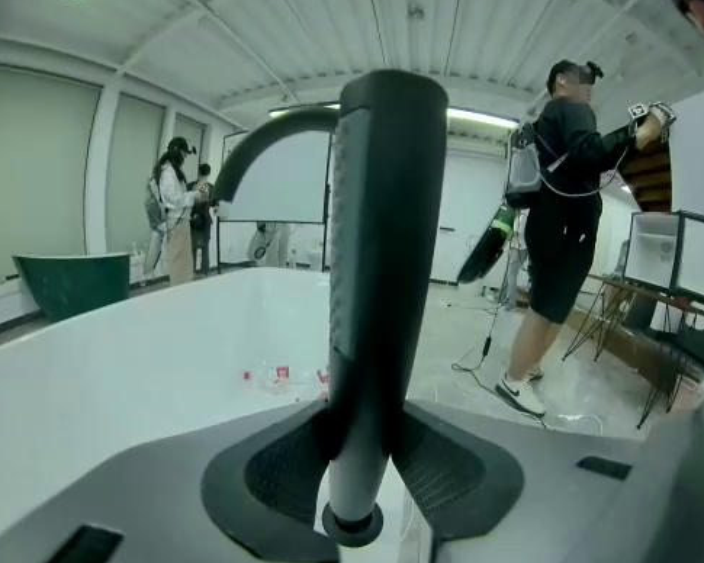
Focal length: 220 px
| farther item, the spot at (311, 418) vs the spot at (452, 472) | the spot at (311, 418) |
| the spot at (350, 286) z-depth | 72 millimeters |
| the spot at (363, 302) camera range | 71 millimeters |
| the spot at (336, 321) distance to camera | 79 millimeters |
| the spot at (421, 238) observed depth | 66 millimeters |
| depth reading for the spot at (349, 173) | 65 millimeters |
